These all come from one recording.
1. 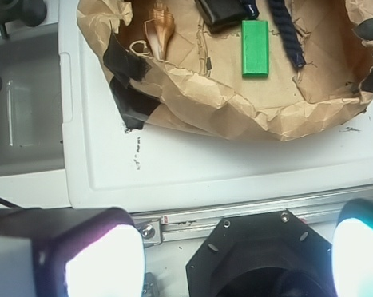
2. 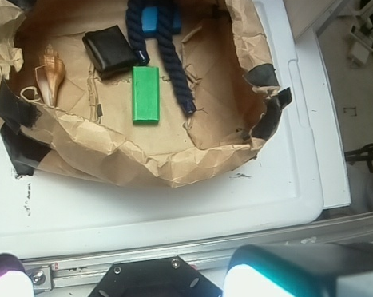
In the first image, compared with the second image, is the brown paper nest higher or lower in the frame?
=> higher
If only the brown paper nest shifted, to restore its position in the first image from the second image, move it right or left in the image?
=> right
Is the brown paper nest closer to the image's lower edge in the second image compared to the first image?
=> yes
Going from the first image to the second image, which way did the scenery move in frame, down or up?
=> down
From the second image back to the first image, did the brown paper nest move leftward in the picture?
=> no
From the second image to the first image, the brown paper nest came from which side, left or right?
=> left
